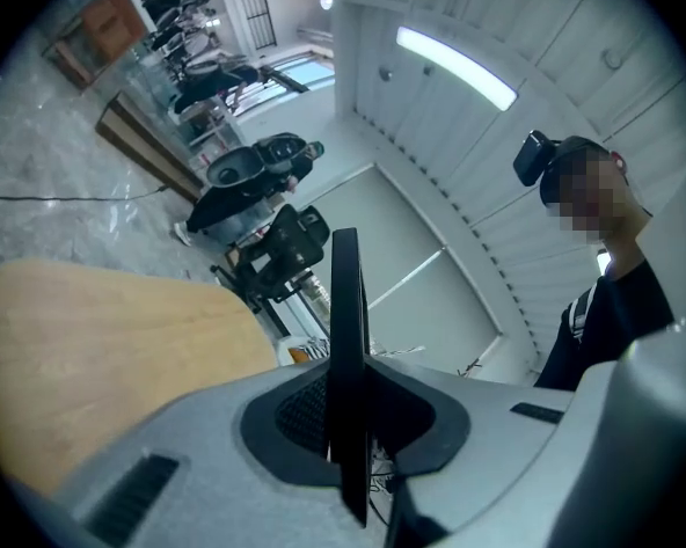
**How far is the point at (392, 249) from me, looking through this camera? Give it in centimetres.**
236.0 cm

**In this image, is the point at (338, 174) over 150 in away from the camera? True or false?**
false

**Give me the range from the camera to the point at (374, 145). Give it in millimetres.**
2383 mm

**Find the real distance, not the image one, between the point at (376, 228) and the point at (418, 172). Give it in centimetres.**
122.3 cm

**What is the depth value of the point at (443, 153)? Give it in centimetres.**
218.6 cm

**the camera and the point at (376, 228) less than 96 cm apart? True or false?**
false

